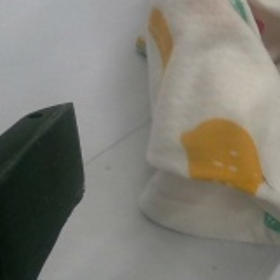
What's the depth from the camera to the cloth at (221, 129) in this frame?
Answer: About 12.8 centimeters
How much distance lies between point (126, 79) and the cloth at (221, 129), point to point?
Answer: About 9.8 centimeters
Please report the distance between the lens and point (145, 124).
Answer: About 20.1 centimeters
